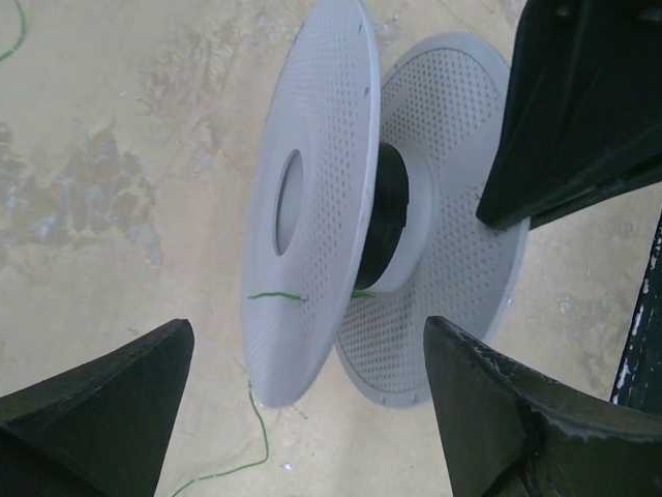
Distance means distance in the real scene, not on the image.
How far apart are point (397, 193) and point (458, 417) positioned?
0.383 ft

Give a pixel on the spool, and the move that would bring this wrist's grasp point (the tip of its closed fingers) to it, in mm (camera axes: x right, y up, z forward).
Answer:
(322, 208), offset (4, 42, 23)

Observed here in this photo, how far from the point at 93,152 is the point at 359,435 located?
30.1 centimetres

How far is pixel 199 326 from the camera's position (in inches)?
13.45

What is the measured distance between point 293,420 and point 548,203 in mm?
263

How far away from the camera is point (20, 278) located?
343 millimetres

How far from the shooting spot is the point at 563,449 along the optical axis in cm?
6.2

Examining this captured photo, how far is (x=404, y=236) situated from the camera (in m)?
0.210

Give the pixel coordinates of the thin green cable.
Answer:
[266,442]

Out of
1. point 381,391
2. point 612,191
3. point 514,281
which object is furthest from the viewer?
point 381,391

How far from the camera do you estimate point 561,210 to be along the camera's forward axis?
15.1cm

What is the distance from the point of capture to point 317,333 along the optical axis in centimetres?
16.0

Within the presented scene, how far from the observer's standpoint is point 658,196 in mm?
345

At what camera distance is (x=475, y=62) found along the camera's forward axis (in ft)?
0.620

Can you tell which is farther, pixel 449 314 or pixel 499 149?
pixel 449 314

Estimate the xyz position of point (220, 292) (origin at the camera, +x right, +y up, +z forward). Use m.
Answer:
(-0.085, -0.034, 0.343)

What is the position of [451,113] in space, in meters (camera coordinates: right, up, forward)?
(0.054, 0.061, 0.200)

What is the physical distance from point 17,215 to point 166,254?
0.121 m

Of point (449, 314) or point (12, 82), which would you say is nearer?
point (449, 314)
